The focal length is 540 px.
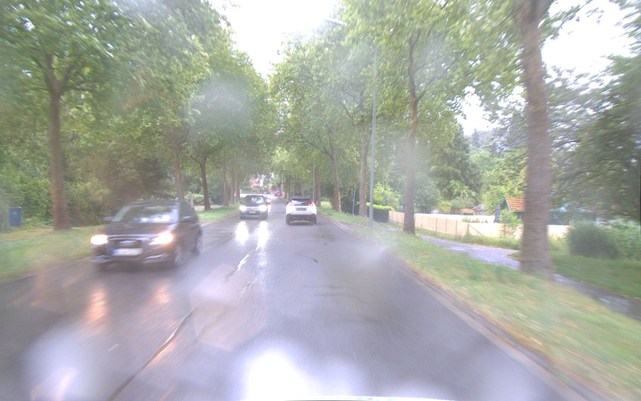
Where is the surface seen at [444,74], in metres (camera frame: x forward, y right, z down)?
(23.04, 5.06, -5.02)

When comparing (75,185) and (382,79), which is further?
(75,185)

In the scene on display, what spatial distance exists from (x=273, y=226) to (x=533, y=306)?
74.0ft

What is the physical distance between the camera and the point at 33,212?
37082 millimetres

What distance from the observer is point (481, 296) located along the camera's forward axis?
7.99m

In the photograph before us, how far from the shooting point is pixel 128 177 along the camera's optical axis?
181ft

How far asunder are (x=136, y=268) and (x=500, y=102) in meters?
18.1

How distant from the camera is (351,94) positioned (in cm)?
3715

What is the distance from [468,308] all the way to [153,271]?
6899 millimetres

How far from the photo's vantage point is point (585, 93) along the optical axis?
15.5 metres

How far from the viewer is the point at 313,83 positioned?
3738cm

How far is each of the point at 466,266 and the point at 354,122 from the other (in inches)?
1228

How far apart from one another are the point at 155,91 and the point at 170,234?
12.1 metres

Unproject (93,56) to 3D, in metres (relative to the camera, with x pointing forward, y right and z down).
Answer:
(15.26, -6.58, -3.80)

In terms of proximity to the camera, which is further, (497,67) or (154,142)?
(154,142)

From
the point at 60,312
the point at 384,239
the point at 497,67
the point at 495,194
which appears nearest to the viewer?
the point at 60,312

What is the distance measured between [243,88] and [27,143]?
16.2 meters

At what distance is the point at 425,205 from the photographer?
72464mm

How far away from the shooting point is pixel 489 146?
22599 millimetres

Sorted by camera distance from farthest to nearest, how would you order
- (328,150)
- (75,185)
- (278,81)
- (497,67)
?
(328,150) > (75,185) > (278,81) > (497,67)

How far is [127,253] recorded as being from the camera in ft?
37.8

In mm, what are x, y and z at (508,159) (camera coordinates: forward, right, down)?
(21046, 7157, -1420)

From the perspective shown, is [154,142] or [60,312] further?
[154,142]
